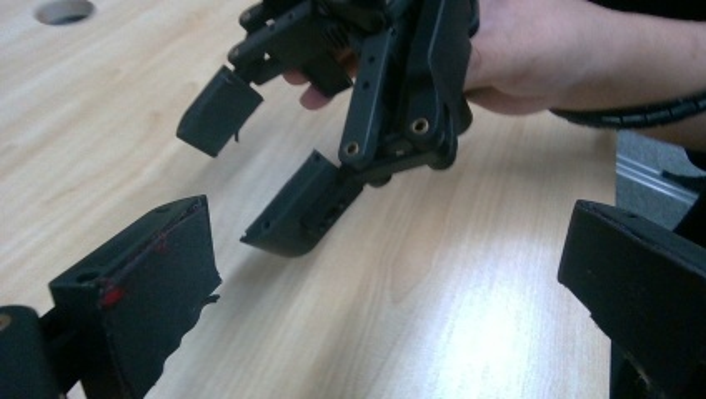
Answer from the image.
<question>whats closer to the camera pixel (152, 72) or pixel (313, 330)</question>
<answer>Pixel (313, 330)</answer>
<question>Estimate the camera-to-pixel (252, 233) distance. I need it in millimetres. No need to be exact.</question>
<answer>117 millimeters</answer>
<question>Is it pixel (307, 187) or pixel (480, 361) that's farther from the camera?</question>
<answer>Pixel (480, 361)</answer>
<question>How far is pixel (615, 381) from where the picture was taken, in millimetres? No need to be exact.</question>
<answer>209 millimeters</answer>
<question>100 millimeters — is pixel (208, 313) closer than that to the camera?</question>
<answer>No</answer>
